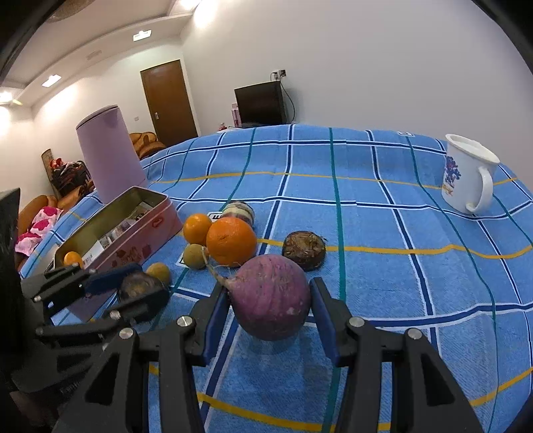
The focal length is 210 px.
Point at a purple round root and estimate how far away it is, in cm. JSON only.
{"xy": [274, 296], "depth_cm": 9.5}
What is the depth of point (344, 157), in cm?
31.9
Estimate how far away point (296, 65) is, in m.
1.273
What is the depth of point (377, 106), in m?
0.989
